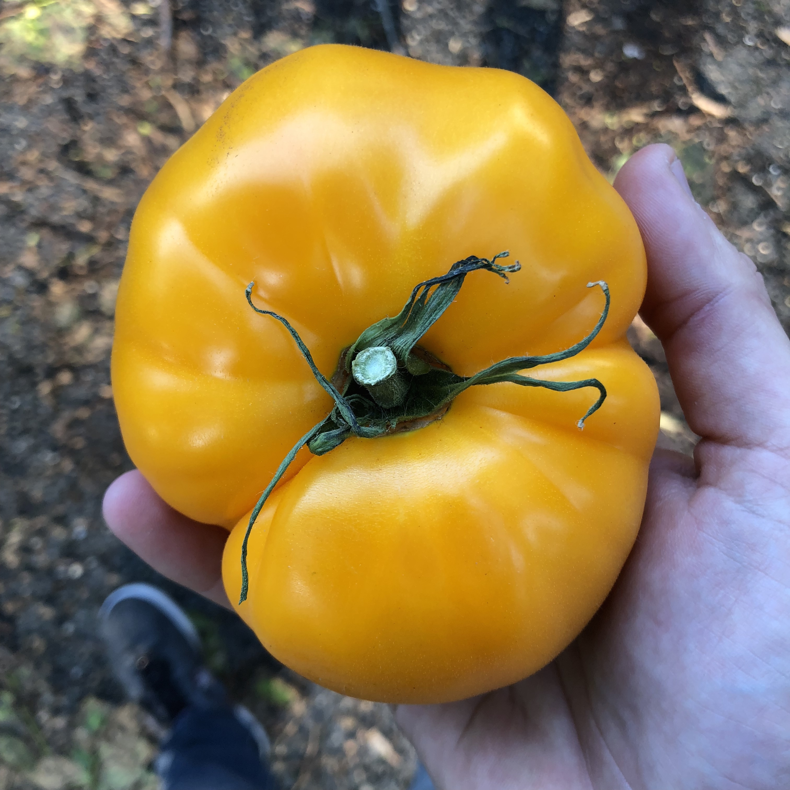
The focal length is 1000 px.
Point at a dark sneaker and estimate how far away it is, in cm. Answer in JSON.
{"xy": [156, 652], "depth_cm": 120.3}
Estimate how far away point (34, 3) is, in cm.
116.1
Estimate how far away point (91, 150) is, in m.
1.17
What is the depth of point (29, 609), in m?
1.18
